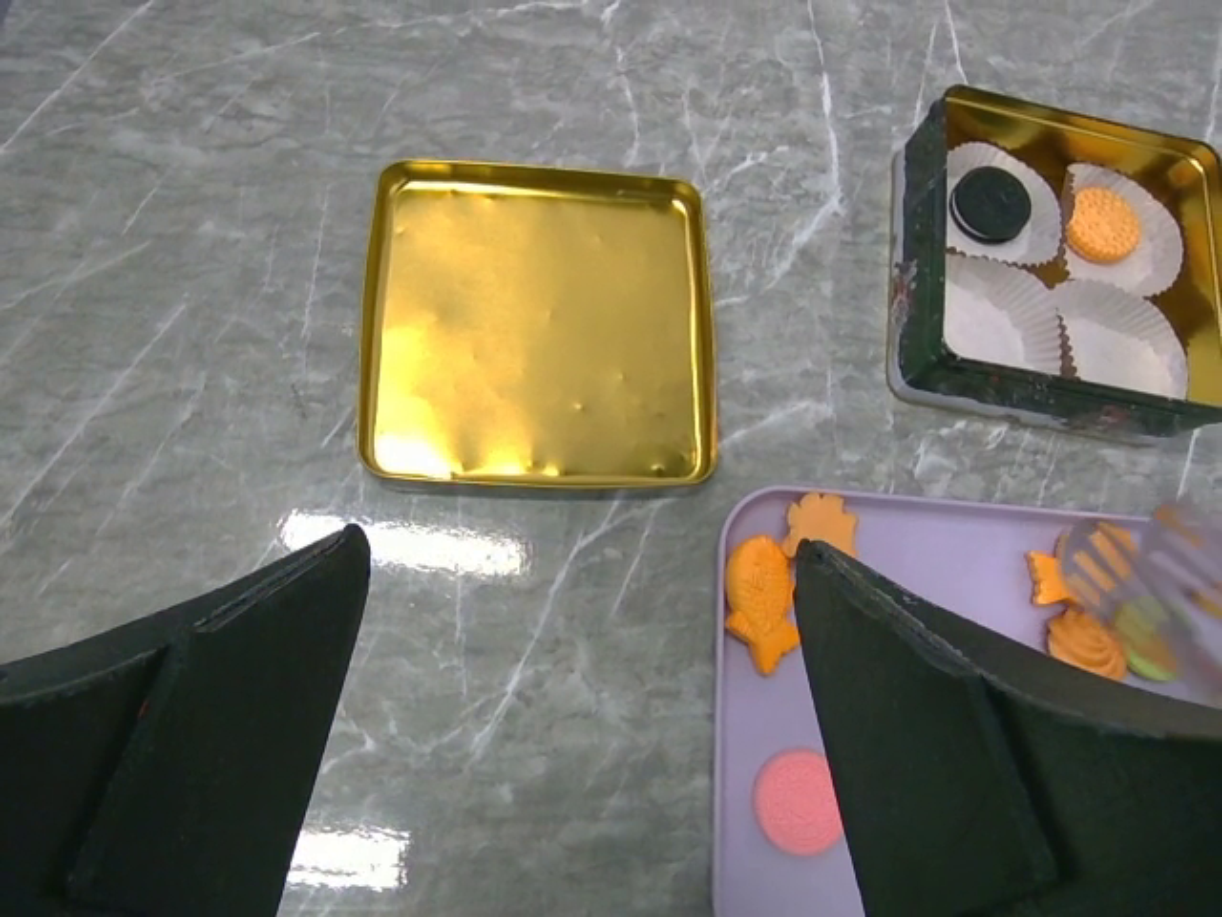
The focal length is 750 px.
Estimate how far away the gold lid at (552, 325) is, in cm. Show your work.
Real size ≈ 18.1 cm
Edge pixels: (362, 320), (713, 330)
Size in pixels = √((713 - 362)² + (330 - 320)²) = 351 px
Distance from the camera = focal length · real size / size in pixels = 750 · 18.1 / 351 = 38.7 cm
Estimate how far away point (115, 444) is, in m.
0.347
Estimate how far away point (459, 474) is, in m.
0.361
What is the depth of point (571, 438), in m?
0.376
